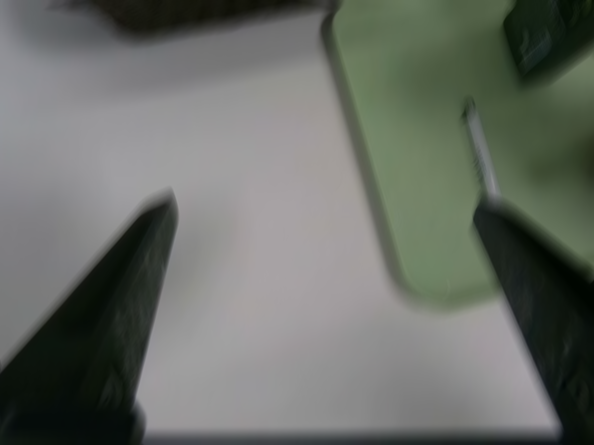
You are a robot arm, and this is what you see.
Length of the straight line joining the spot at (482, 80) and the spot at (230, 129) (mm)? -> 219 millimeters.
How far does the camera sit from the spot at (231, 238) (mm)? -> 304 millimeters.
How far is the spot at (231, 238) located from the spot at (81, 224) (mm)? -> 113 millimeters.
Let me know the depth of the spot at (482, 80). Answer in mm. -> 342 millimeters.
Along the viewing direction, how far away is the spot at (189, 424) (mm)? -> 276 millimeters.
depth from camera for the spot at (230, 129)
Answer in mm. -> 321 millimeters.
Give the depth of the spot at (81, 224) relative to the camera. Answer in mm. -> 299 millimeters.
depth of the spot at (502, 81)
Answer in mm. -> 343 millimeters.
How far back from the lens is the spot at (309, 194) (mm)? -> 314 millimeters.
